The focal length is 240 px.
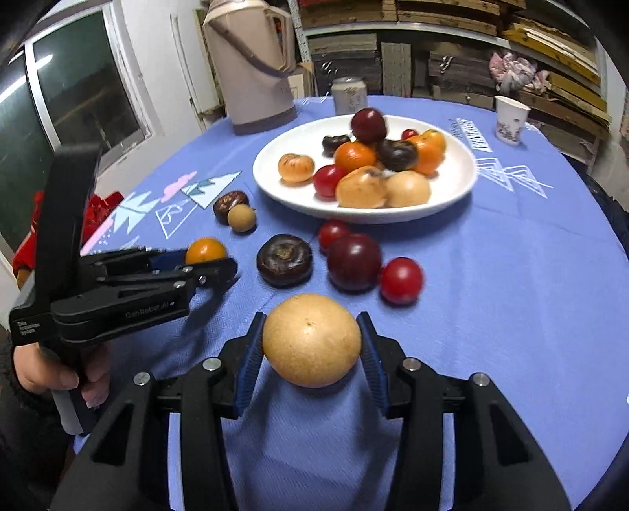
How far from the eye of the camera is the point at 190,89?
3.677ft

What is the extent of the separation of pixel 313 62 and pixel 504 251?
1470 mm

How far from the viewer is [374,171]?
182 mm

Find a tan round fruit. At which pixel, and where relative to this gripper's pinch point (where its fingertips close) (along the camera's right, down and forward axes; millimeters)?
[311,340], offset (-1, -4, -38)

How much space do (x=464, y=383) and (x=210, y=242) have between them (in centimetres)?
18.7

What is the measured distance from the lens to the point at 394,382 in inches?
2.69

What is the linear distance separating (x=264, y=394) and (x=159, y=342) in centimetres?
10.5

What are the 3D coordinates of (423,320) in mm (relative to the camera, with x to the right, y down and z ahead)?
(75, 41, 145)

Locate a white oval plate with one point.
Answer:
[452,189]

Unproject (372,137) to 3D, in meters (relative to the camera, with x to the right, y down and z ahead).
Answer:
(0.062, -0.122, 0.216)

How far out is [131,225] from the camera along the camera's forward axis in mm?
313

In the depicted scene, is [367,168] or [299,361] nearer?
[299,361]

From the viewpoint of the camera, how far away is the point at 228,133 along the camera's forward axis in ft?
1.67

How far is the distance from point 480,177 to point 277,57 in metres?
0.45

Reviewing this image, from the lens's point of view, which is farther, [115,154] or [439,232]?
[115,154]

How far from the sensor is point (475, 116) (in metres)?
0.39

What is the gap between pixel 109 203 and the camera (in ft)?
2.24

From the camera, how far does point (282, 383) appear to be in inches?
5.29

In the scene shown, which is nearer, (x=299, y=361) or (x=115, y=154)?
(x=299, y=361)
